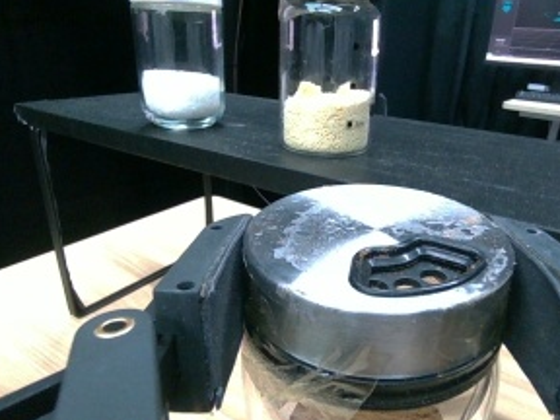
The spot at (x=4, y=343) sits 17.0 inches from the camera.
The camera sees the spot at (x=195, y=183) at a depth of 65.5 inches.
Looking through the camera, the spot at (x=372, y=72) is about 9.5 inches away.
The z-distance from the camera to the spot at (x=69, y=310) is 18.4 inches.
The distance from the camera to the spot at (x=113, y=107) is 15.6 inches.
In camera coordinates, the spot at (x=399, y=24) has a depth of 62.5 inches.
